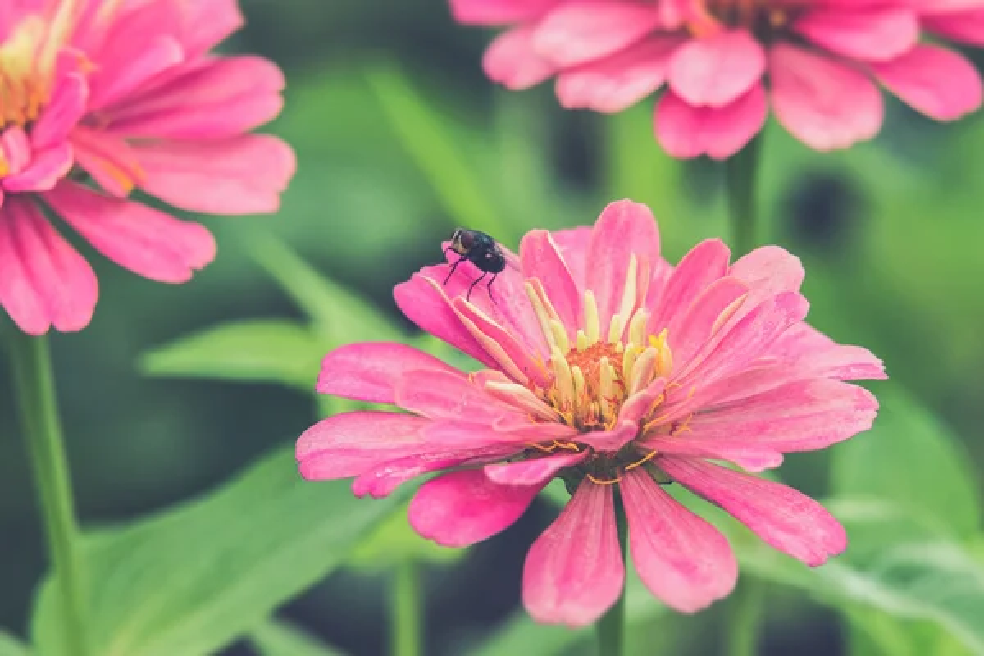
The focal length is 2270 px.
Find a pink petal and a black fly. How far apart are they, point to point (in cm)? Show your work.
Pink petal: at (774, 423), depth ~ 23.7 cm
Black fly: at (476, 256), depth ~ 25.4 cm
Gap across the image ~ 3.6 cm
Depth gap = 25.4 - 23.7 = 1.7 cm
Distance = sqrt(gap across the image**2 + depth gap**2) = sqrt(3.6**2 + 1.7**2) = 4.0 cm
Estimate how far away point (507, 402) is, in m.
0.24
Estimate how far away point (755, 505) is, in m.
0.23
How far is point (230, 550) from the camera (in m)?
0.30
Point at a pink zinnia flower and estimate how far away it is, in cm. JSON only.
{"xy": [602, 412], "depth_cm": 25.0}
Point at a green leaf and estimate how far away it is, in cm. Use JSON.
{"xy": [243, 355], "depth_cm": 32.0}
